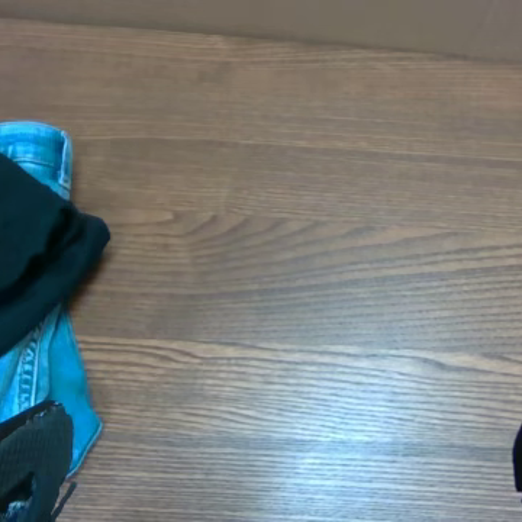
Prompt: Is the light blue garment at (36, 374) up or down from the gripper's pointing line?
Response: Down

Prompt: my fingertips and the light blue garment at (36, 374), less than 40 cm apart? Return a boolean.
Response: True

